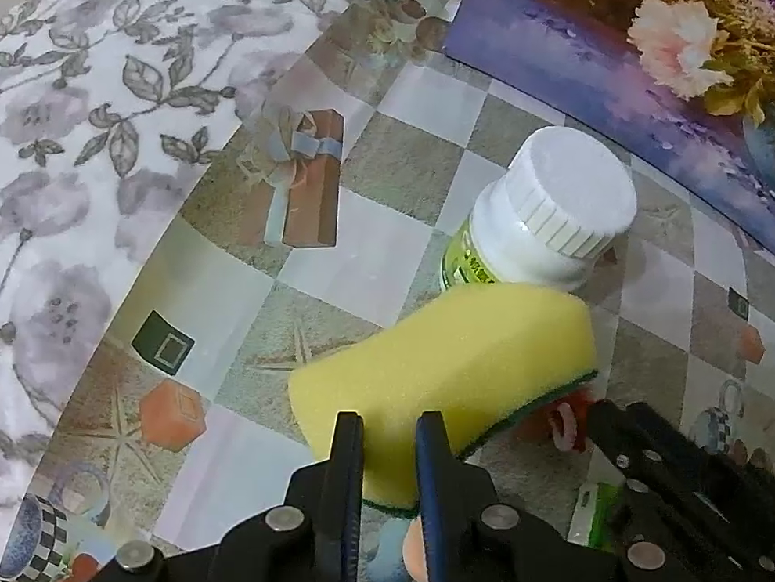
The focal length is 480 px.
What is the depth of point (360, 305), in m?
0.24
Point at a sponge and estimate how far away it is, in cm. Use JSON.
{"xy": [487, 353], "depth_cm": 14.1}
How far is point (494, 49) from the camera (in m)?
0.31
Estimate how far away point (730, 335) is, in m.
0.28
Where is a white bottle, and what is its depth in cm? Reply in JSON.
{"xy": [539, 226], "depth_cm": 16.0}
